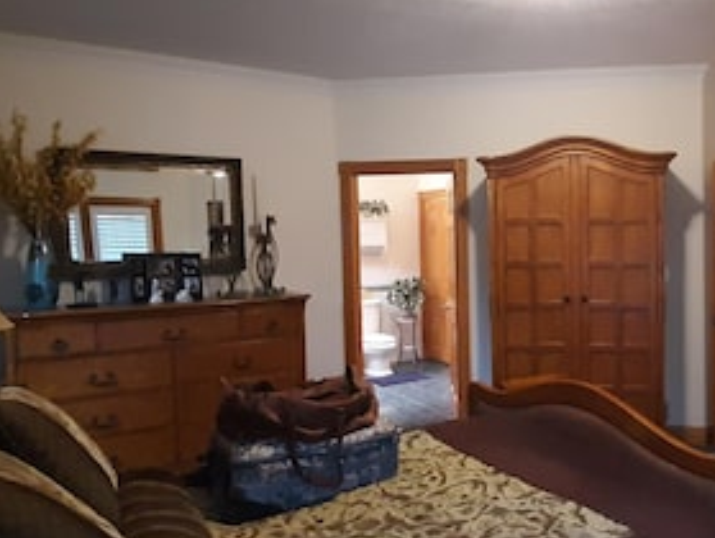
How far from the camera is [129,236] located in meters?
4.29

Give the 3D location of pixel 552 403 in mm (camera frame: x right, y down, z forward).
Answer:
(779, 531, 2474)

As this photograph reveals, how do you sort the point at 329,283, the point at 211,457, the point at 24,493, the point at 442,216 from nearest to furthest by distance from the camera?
the point at 24,493, the point at 211,457, the point at 329,283, the point at 442,216

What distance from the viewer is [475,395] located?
111 inches

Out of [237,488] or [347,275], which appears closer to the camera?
[237,488]

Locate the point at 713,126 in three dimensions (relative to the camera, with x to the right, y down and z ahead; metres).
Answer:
(2.37, -0.95, 3.90)

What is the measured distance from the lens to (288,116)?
4.72 meters

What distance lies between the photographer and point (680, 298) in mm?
4022

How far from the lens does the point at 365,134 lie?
482 cm

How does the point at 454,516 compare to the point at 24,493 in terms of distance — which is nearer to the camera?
the point at 24,493

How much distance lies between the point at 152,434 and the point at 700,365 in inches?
129

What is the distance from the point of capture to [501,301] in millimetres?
4063

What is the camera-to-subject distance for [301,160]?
4.78m

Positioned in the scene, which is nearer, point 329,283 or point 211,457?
point 211,457

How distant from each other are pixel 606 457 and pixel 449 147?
2967mm

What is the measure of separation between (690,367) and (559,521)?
283 cm

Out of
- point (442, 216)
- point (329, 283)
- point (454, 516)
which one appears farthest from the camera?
point (442, 216)

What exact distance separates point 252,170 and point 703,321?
10.4 ft

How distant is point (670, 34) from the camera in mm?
3288

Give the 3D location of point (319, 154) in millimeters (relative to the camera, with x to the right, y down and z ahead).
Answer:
(-195, -804, 4833)

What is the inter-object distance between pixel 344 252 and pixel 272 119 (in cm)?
102

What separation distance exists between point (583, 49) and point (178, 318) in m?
2.76

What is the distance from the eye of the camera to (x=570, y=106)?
426 cm
